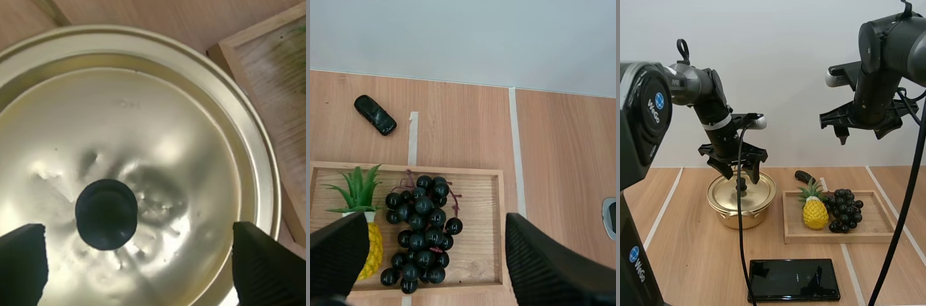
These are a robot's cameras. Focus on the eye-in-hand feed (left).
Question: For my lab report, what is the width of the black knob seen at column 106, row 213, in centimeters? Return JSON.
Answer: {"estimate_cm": 2.6}

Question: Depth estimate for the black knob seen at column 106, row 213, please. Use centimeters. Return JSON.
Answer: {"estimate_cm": 13.3}

